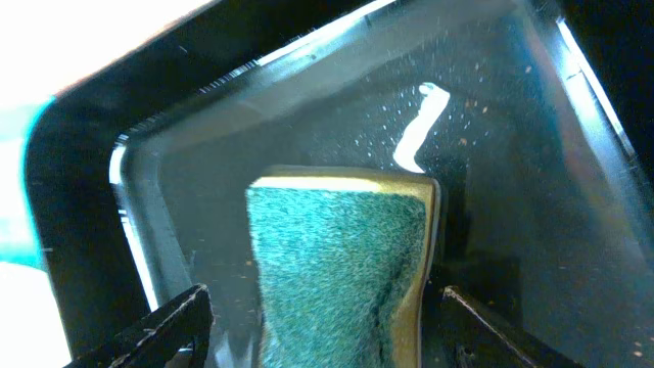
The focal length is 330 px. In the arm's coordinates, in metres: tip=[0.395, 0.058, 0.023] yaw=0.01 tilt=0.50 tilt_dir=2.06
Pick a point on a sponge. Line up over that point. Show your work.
Sponge: at (337, 255)
Spot straight below the gripper: (326, 300)
Offset right in the image ≈ 0.003 m
Offset up in the image ≈ 0.014 m
Image right, in the arm's axes = (cos(yaw), sin(yaw)) = (cos(0.01), sin(0.01)) = (1.000, 0.010)
Image up, in the arm's axes = (-sin(yaw), cos(yaw)) = (-0.010, 1.000)
Move = offset right * image right + offset up * image up = 0.003 * (1.000, 0.010) + 0.014 * (-0.010, 1.000) = (0.003, 0.014) m
New position = tip + move = (0.395, 0.058) + (0.003, 0.014) = (0.398, 0.072) m
Distance to move = sqrt(0.003^2 + 0.014^2) = 0.014 m
Lined up before the move (within 0.02 m)? 0.014 < 0.02, so yes
